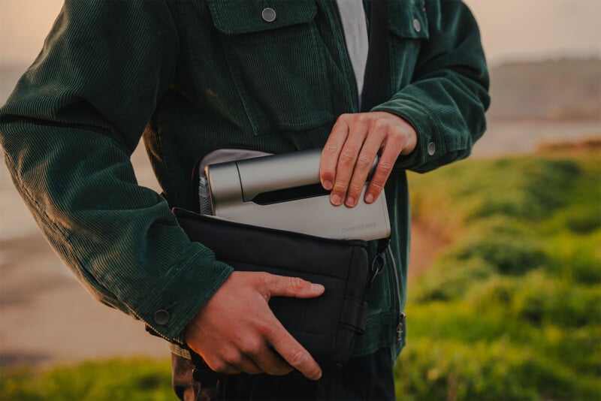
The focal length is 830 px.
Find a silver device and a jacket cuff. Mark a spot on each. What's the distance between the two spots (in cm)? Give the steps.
Silver device: at (291, 198), depth ≈ 108.1 cm
Jacket cuff: at (183, 293), depth ≈ 95.7 cm
Gap in the image plane ≈ 16.5 cm
Depth gap = 108.1 − 95.7 = 12.4 cm
Distance = √(gap in the image plane² + depth gap²) = √(16.5² + 12.4²) = 20.6 cm
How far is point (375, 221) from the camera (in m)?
1.078
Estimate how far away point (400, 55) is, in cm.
120.8
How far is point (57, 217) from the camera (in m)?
0.968
